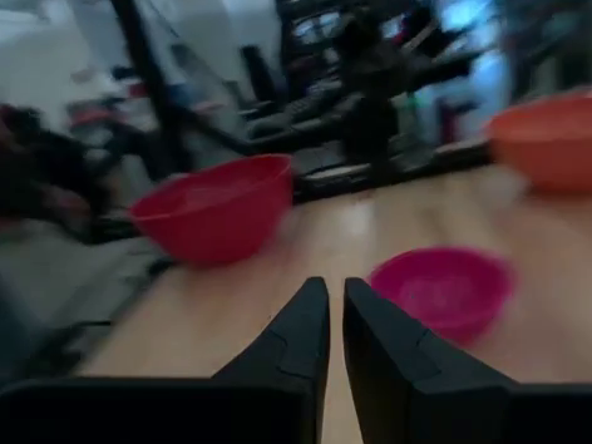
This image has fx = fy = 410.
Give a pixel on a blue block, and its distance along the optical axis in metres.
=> There isn't a blue block in this view.
Please give distance of the point at (425, 398) from the point at (306, 259).
=> 0.483 meters
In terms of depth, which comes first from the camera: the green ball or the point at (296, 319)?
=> I'd need a view that shows the green ball, and this one doesn't.
